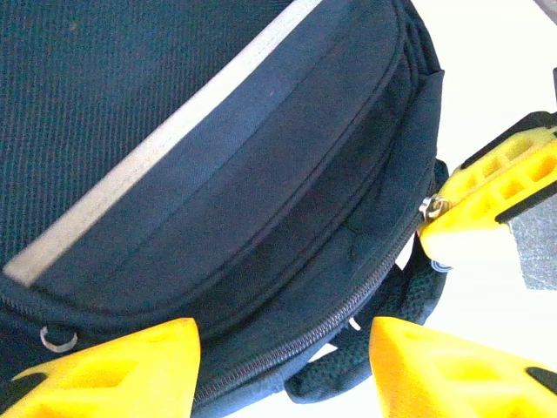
Looking through the wrist camera, the vertical separation between the gripper's forward line and the bag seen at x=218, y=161 is 3 cm up.
The displacement from the fingertips to the zipper seen at x=259, y=363 in the end-effector frame is 1 cm to the left, 3 cm down and 2 cm forward.
The bag lies to the gripper's left.
Measured along the approach axis, the fingertips are short of the bag by 7 cm.
